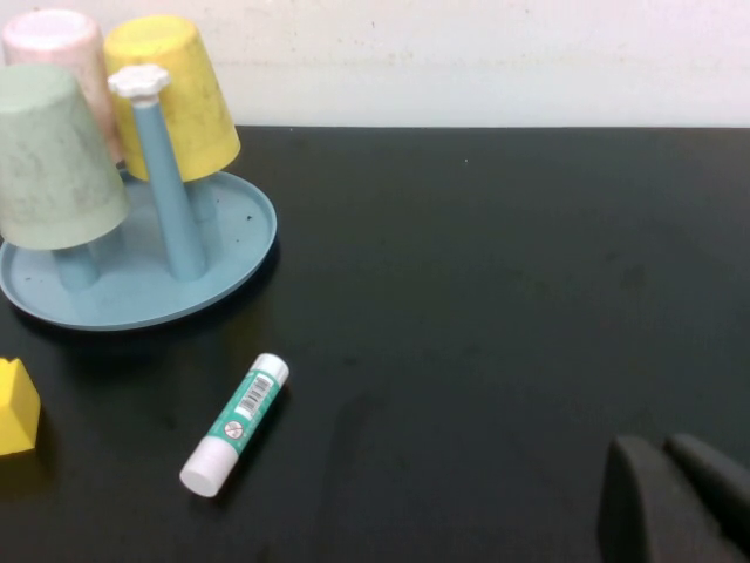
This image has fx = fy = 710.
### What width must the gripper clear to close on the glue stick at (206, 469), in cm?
1.8 centimetres

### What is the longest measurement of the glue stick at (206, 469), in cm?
Somewhere around 8.4 centimetres.

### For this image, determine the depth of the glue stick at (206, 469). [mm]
About 329 millimetres.

